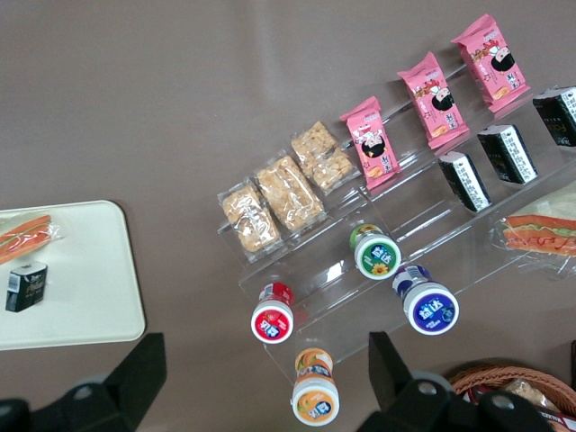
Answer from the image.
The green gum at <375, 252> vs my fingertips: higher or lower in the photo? In the photo, the green gum at <375, 252> appears higher than the fingertips.
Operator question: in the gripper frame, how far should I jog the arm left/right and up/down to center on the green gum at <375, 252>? The sideways and vertical offset from the gripper's axis to the green gum at <375, 252> is 11.2 centimetres right and 2.6 centimetres down.
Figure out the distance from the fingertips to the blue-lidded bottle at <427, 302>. Looks like 26.4 centimetres.
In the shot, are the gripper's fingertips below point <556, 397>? No.
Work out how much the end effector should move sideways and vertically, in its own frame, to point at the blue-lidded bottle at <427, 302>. Move 15.3 centimetres right and 6.5 centimetres down.
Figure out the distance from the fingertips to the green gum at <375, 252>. Looks like 29.7 centimetres.
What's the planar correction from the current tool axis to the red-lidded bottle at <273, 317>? Move the gripper 1.6 centimetres left and 11.3 centimetres down.
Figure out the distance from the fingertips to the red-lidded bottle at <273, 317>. Looks like 30.2 centimetres.
